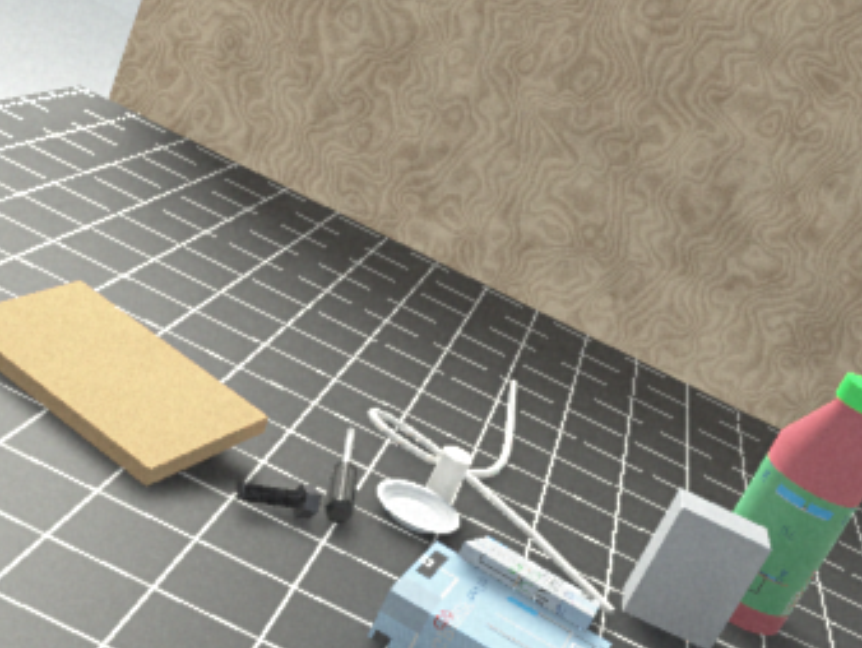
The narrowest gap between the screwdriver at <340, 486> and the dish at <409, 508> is 1.2 centimeters.
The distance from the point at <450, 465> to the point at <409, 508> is 3.7 centimeters.
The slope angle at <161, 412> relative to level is 11 deg.
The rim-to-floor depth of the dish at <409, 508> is 0.6 centimeters.
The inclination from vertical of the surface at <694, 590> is 0 deg.
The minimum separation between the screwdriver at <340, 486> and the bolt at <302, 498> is 0.7 centimeters.
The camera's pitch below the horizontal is 18 deg.
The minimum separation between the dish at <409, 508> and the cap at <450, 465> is 0.5 centimeters.
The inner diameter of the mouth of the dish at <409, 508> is 4.5 centimeters.
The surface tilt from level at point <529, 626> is 0 deg.
